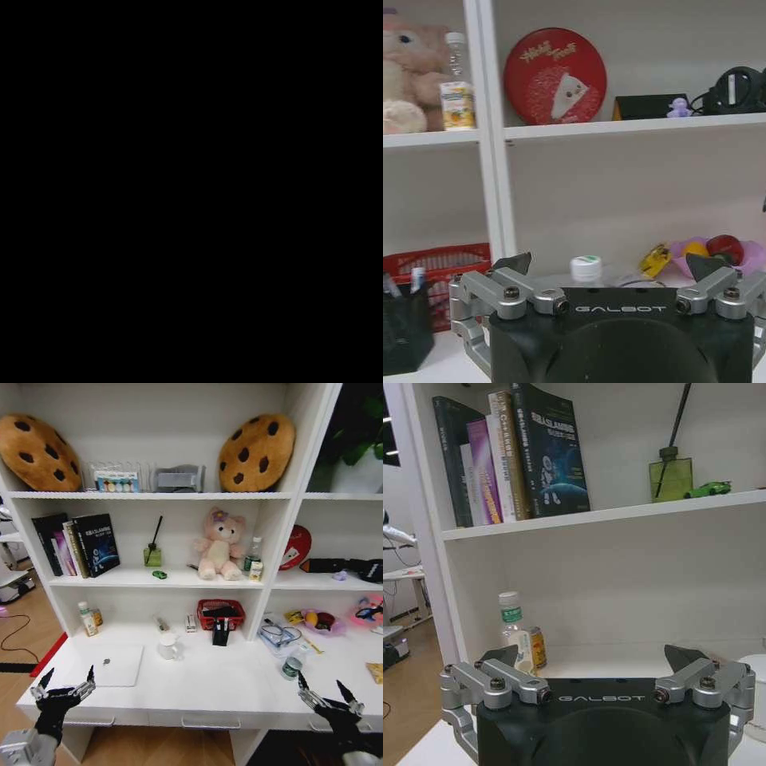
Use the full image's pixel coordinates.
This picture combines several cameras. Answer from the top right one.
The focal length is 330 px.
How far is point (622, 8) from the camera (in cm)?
77.2
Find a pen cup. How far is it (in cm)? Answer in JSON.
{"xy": [390, 334], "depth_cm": 46.3}
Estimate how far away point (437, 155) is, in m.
0.71
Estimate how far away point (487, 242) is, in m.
0.74
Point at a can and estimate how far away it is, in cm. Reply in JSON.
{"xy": [586, 269], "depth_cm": 34.6}
